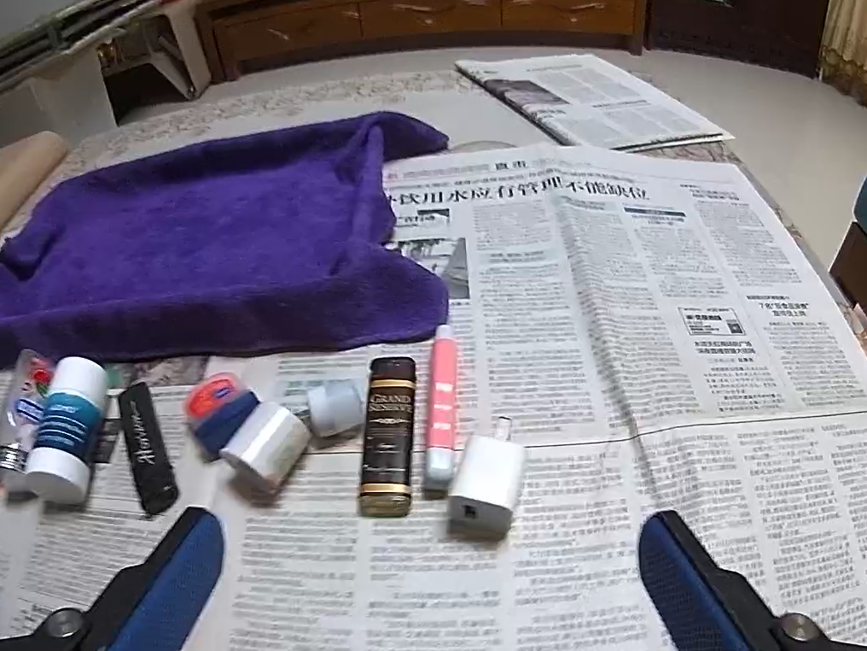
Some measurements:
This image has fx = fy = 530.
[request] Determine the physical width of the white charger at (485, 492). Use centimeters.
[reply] Just about 2.5cm.
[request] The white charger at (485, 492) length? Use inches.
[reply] About 2.1in, I think.
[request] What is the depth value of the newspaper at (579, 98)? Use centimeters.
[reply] 47.8cm from the camera.
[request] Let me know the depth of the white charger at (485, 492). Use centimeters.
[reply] The camera is 19.2cm from the white charger at (485, 492).
